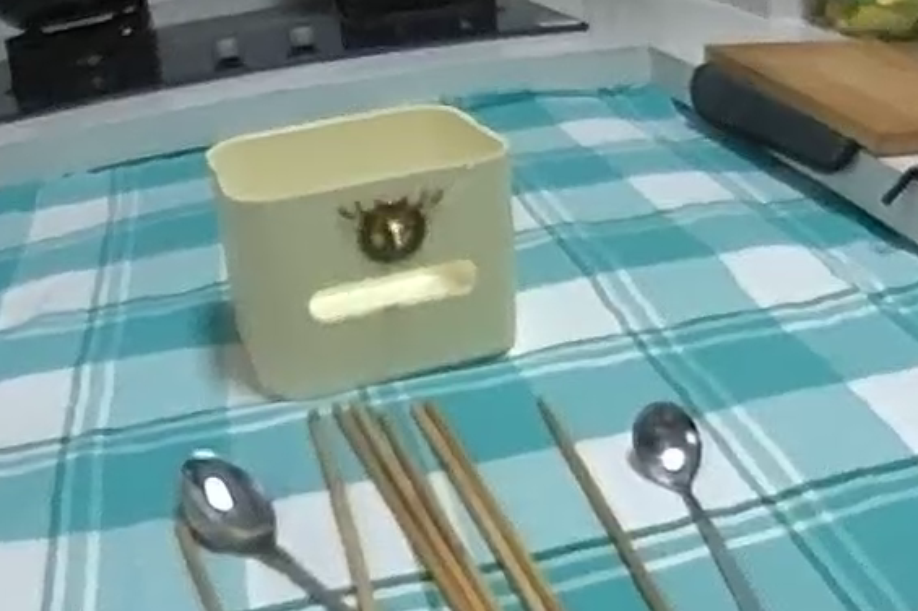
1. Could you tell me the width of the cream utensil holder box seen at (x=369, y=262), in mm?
161
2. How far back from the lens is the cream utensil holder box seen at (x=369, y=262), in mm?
541
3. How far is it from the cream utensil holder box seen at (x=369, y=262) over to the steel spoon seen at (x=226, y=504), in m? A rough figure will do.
0.16
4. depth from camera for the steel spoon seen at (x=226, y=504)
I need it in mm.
474
